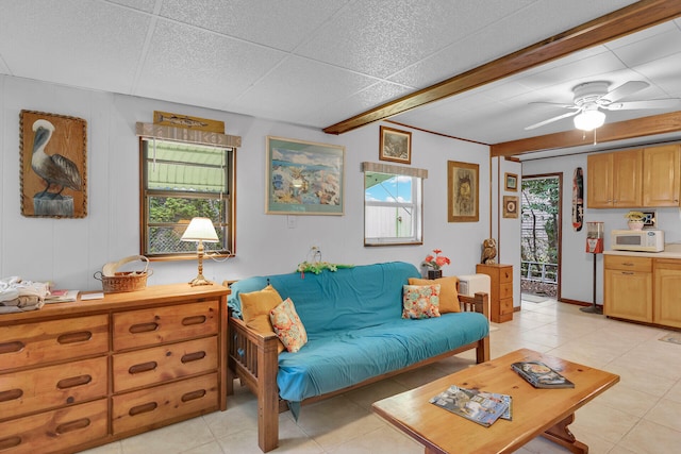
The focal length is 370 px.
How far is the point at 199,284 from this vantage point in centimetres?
278

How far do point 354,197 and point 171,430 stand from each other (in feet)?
8.59

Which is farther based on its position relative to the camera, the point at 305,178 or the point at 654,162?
the point at 654,162

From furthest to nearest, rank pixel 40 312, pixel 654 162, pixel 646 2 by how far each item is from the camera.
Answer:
pixel 654 162, pixel 40 312, pixel 646 2

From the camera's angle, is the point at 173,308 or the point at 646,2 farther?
the point at 173,308

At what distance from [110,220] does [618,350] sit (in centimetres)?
502

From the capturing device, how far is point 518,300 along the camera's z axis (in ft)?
18.6

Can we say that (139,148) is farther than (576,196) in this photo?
No

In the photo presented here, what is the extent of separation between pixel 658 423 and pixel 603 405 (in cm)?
31

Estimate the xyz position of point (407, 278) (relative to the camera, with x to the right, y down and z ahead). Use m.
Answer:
(0.71, 0.54, 3.88)

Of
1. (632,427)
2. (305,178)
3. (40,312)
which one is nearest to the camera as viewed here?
(40,312)

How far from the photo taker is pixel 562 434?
2217 millimetres

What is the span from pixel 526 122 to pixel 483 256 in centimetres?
197

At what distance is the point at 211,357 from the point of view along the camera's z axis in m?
2.62

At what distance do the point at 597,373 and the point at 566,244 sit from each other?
4.59 metres

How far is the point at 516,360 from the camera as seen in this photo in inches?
97.2

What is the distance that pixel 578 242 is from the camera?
604cm

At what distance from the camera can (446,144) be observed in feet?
15.7

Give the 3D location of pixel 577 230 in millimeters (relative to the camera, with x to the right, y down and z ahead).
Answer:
(3913, 53, 6043)

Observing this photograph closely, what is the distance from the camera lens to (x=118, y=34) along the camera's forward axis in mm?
1854

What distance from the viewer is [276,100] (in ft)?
9.52

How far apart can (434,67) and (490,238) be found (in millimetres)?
3624

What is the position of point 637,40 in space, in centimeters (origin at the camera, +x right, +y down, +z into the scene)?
(182, -114, 223)
